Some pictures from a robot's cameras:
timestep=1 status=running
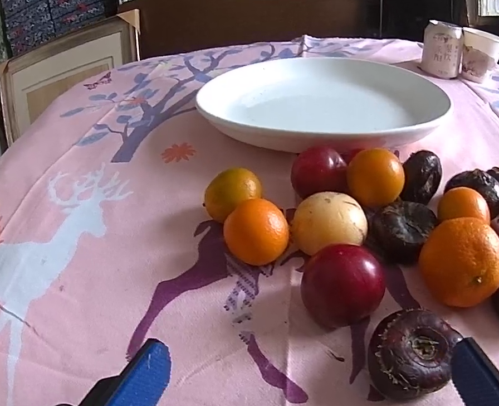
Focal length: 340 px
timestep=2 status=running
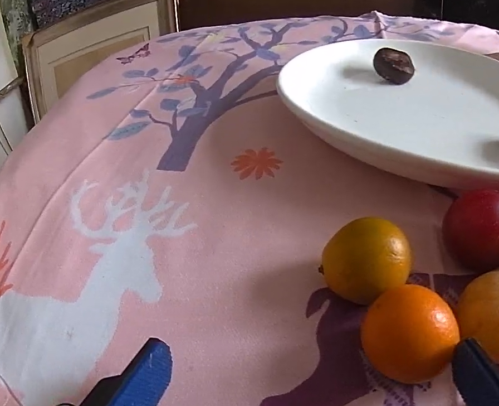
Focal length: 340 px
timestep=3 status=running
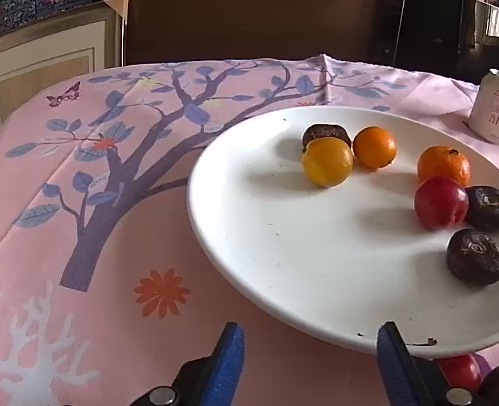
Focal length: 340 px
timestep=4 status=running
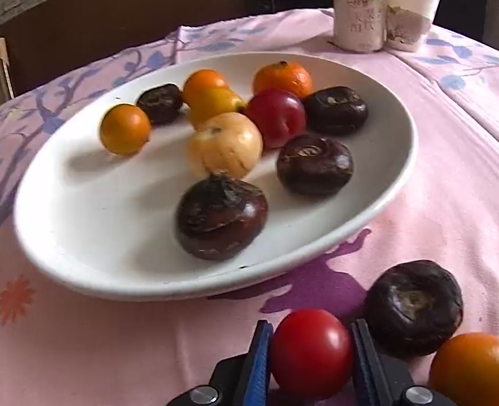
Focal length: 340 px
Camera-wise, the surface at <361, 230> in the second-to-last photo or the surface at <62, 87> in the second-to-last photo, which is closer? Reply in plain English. The surface at <361, 230> in the second-to-last photo, by the look of it.
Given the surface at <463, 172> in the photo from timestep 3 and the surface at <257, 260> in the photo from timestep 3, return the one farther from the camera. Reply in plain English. The surface at <463, 172> in the photo from timestep 3.
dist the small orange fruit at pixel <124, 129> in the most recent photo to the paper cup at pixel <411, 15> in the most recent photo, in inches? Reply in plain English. Looks like 13.6 inches.
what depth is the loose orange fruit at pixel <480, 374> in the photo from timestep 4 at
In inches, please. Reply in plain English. I'd estimate 3.2 inches.
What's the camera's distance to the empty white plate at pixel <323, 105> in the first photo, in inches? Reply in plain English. Around 13.9 inches.
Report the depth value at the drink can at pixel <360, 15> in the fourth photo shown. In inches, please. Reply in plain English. That's 13.6 inches.
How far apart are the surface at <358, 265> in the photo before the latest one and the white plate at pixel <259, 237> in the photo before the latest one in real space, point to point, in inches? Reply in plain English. About 2.5 inches.
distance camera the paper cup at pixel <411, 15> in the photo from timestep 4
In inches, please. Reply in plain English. Somewhere near 13.3 inches.
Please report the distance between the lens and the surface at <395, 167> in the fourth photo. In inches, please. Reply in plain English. Roughly 6.2 inches.
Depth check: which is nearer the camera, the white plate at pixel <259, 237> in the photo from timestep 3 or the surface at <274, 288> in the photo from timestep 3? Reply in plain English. It's the surface at <274, 288> in the photo from timestep 3.
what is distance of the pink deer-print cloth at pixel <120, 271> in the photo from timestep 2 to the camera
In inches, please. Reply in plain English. It's about 6.9 inches away.
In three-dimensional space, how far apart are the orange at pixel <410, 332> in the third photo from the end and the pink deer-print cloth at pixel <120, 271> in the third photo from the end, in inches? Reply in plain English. Approximately 5.7 inches.
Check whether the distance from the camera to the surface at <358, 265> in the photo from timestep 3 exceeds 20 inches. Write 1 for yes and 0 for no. 0
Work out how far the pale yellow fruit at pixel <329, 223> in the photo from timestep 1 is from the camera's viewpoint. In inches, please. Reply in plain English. The depth is 7.1 inches.
